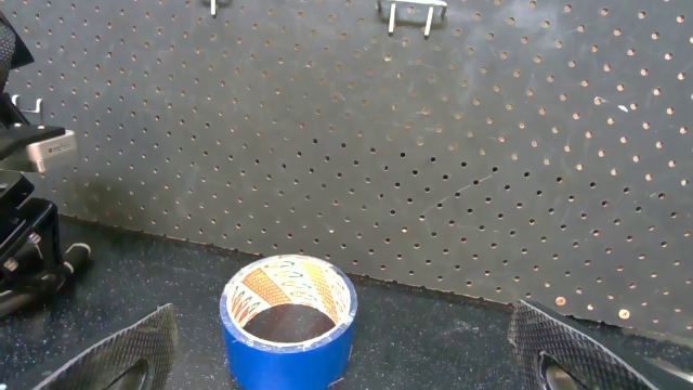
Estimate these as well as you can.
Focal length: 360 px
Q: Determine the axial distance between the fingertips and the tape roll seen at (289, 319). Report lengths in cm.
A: About 13.1 cm
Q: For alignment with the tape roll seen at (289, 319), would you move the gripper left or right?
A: Left
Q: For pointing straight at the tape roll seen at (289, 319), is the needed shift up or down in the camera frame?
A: Down
